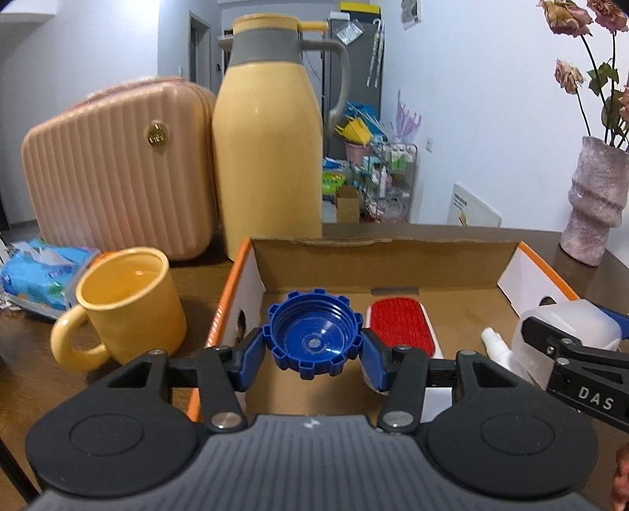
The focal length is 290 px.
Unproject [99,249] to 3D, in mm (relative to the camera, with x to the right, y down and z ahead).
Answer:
(-281, -16, 311)

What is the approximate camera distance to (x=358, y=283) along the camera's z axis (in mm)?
319

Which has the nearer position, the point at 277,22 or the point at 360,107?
the point at 277,22

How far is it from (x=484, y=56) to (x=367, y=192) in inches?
53.04

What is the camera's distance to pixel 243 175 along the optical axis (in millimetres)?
311

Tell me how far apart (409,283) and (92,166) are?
40.8 centimetres

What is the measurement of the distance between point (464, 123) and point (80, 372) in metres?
1.555

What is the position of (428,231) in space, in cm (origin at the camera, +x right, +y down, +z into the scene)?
(19.1, -5.1, 46.1)

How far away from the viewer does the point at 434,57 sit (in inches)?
51.05

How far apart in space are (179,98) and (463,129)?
134.5 cm

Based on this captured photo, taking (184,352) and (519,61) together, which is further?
(519,61)

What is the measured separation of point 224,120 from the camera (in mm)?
287

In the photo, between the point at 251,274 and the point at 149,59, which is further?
the point at 149,59

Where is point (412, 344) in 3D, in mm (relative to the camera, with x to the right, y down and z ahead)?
(68, 56, 187)

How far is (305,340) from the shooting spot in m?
0.152

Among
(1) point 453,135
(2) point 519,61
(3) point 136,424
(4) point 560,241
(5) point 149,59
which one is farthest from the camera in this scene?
(5) point 149,59

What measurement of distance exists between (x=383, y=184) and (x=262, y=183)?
1718mm

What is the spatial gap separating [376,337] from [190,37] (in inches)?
152.70

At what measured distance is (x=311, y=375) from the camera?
13.3 cm

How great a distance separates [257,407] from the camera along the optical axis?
0.201m

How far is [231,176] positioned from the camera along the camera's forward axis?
12.41 inches

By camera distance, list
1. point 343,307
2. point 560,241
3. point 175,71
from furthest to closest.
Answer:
point 175,71 → point 560,241 → point 343,307

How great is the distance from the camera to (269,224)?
1.120ft
